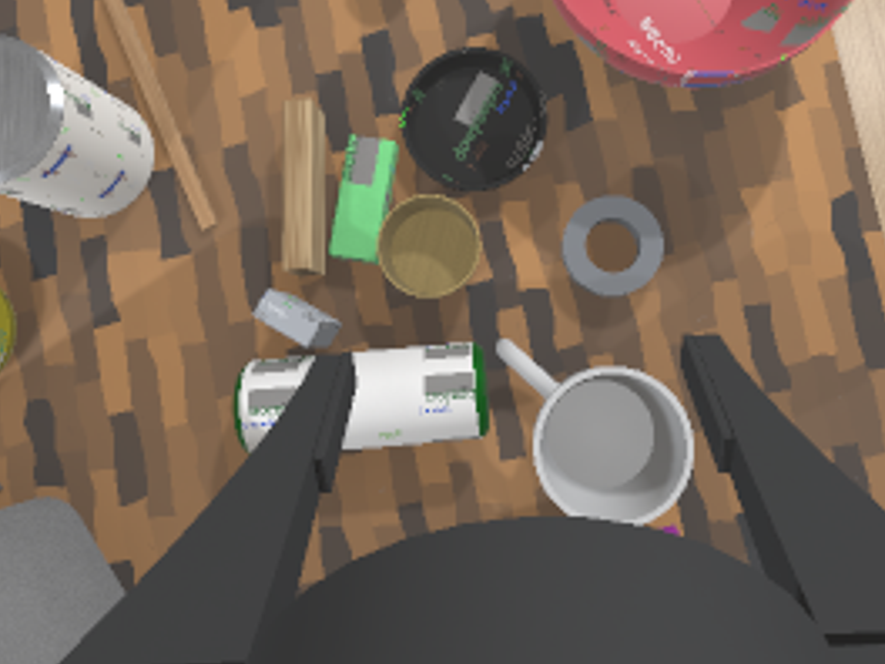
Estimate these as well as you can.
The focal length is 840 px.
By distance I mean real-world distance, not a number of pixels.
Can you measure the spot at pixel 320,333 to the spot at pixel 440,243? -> 0.089 metres
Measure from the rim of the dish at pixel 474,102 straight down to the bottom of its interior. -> 0.013 metres
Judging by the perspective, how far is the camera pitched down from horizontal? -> 85 degrees
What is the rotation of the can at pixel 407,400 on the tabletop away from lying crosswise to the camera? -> 5 degrees
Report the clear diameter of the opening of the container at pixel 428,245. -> 0.055 metres
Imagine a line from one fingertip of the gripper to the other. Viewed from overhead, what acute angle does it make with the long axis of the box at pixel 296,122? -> 88 degrees
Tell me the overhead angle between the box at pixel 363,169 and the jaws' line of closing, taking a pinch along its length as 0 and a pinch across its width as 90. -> 78 degrees
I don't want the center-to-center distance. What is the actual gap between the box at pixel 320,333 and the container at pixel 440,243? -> 0.040 metres
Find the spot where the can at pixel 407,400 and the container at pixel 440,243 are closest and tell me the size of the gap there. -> 0.027 metres
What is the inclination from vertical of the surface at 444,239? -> 90 degrees
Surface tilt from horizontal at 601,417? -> 0 degrees
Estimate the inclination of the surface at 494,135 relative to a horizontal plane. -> 0 degrees
